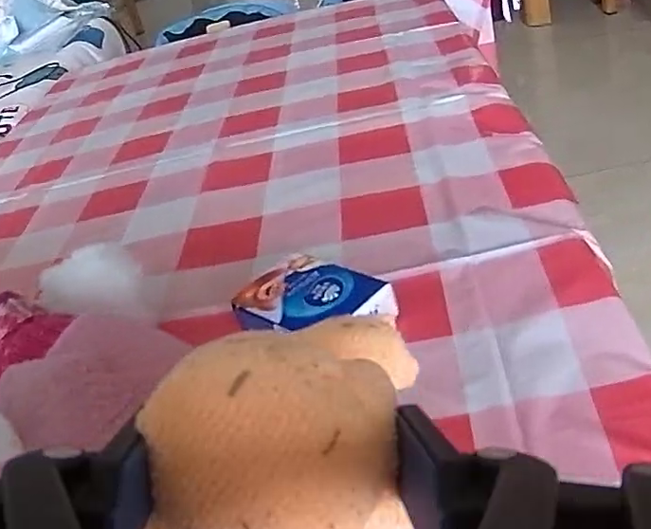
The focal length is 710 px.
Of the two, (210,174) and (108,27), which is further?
(108,27)

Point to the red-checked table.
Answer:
[288, 123]

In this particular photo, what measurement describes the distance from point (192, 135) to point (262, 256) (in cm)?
23.8

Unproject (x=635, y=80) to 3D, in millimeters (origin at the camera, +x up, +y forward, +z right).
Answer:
(421, 1488, 721)

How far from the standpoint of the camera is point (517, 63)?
5.619 feet

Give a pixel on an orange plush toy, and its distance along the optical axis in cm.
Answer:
[288, 474], 10.8 cm

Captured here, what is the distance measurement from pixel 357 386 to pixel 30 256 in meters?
0.429

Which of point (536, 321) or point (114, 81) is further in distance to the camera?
point (114, 81)

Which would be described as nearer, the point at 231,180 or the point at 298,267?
the point at 298,267

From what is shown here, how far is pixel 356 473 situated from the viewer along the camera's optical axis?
0.112 m

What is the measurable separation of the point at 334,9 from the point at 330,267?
2.045ft

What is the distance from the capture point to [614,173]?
3.907ft

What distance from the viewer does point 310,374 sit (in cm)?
11.8

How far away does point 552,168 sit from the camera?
427 mm

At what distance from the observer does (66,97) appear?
0.833m

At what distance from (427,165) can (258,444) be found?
37.3cm

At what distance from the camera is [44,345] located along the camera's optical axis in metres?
0.272

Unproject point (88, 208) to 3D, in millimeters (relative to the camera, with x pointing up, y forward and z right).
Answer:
(44, 535, -186)

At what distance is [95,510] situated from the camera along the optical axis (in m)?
0.088

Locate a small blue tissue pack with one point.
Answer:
[316, 303]
